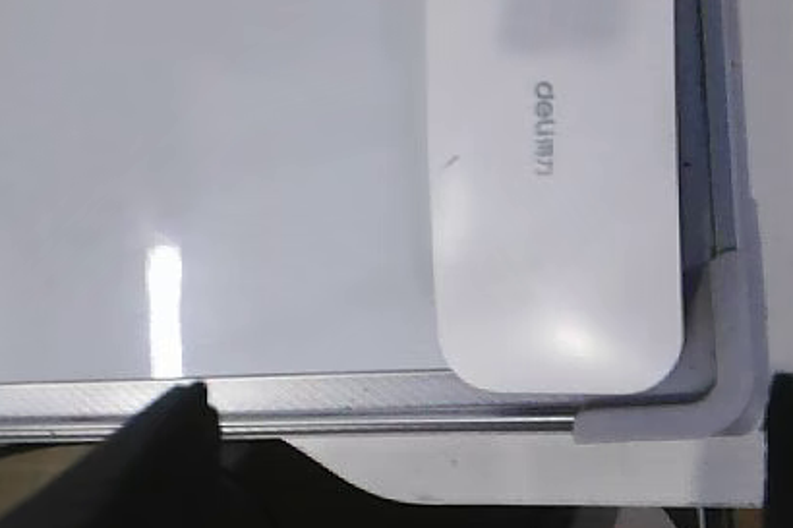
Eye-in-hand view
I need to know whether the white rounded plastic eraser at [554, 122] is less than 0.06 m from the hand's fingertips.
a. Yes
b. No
b
